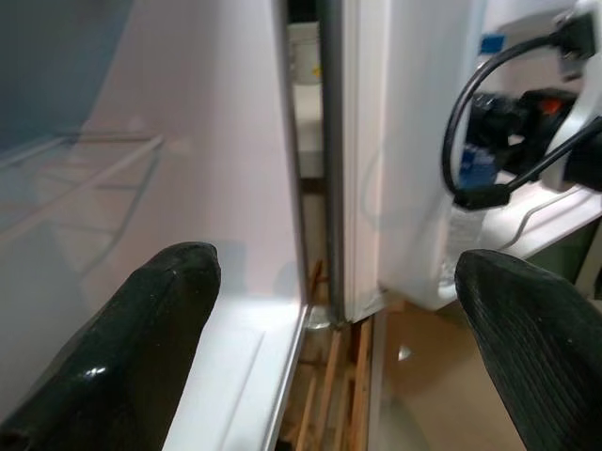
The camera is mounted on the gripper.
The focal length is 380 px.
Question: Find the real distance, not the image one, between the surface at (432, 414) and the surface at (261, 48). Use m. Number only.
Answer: 0.93

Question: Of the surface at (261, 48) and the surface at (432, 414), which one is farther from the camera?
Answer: surface at (432, 414)

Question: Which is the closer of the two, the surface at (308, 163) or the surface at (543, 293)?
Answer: surface at (543, 293)

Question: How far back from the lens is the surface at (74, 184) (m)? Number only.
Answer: 0.31

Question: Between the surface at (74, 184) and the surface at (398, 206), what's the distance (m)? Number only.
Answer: 0.27

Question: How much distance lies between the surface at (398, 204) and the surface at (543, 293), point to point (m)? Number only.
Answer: 0.25

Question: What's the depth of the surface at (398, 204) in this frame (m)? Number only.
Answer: 0.32

